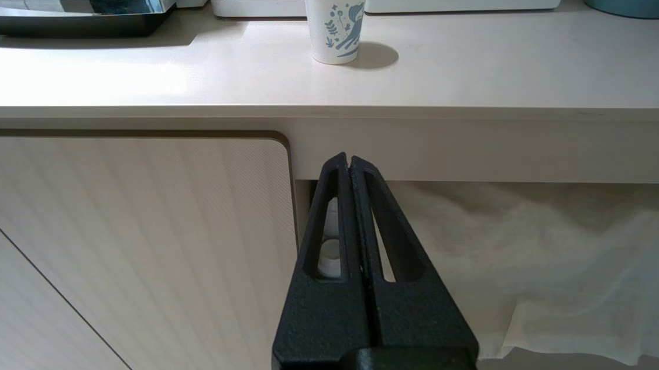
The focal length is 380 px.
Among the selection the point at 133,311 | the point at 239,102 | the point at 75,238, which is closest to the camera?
the point at 239,102

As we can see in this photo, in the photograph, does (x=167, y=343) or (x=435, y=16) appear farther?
(x=167, y=343)

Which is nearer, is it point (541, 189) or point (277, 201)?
point (277, 201)

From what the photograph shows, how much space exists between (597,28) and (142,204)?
2.042 feet

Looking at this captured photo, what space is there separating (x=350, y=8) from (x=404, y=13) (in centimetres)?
19.2

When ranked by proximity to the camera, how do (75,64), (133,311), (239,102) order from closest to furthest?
(239,102) → (75,64) → (133,311)

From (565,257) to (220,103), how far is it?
631 mm

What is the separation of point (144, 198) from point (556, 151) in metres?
0.465

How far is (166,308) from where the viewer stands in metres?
0.632

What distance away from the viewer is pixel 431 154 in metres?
0.408

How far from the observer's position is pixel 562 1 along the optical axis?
1.895 ft

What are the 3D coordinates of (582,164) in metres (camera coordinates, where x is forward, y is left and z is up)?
(0.415, -0.272, 0.022)

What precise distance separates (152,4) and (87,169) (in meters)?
0.204

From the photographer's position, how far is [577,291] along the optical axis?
691 millimetres

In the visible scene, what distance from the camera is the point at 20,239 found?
0.514 meters

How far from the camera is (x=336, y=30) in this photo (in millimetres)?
396

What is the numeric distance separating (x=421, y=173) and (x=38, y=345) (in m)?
0.847

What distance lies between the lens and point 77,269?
1.835 ft

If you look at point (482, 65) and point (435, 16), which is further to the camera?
point (435, 16)

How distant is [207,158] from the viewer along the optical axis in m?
0.404

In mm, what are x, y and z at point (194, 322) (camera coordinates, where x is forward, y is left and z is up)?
(663, 240, -244)

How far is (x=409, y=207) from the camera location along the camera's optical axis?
0.685 meters

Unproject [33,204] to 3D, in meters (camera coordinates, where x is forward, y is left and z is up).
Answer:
(0.462, 0.372, -0.024)
